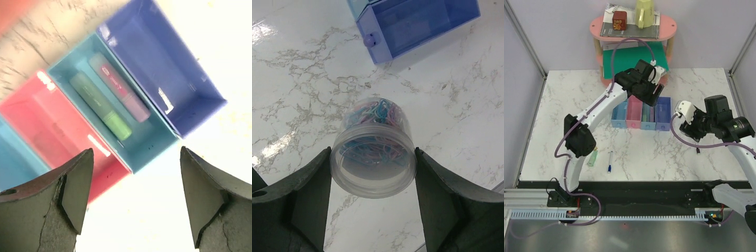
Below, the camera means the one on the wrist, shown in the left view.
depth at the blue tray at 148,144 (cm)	31.4
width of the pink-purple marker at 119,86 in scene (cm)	2.4
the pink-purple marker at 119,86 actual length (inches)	4.6
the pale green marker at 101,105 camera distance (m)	0.301
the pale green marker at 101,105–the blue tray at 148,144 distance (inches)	3.6
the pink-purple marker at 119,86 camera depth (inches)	11.7
